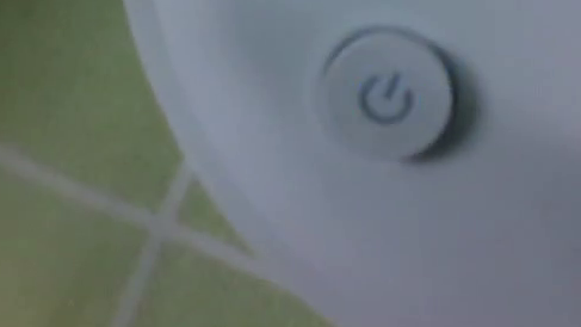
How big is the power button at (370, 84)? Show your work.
Real size: about 1.5 cm
Edges: (327, 63), (448, 124)
Apparent size = sqrt((448 - 327)^2 + (124 - 63)^2) = 136 px
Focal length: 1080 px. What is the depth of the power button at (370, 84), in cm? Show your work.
Distance = focal length * real size / apparent size = 1080 * 1.5 / 136 = 11.9 cm
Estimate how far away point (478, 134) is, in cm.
12.2
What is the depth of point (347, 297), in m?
0.132
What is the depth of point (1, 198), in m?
0.167
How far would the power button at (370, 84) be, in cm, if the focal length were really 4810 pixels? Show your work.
Distance = focal length * real size / apparent size = 4810 * 1.5 / 136 = 53.1 cm
